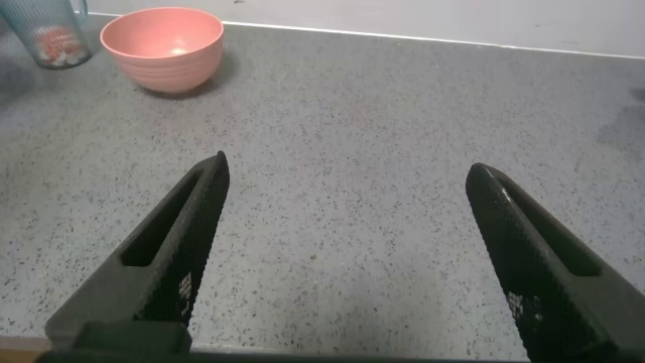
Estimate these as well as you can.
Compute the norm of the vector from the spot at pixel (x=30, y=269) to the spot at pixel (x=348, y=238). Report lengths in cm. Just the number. 26.6
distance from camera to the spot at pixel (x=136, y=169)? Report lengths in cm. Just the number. 34.7
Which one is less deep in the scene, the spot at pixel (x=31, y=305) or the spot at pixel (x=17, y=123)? spot at pixel (x=31, y=305)
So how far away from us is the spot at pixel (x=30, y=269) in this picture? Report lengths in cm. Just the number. 26.5
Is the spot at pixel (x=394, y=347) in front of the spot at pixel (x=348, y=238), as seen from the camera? yep
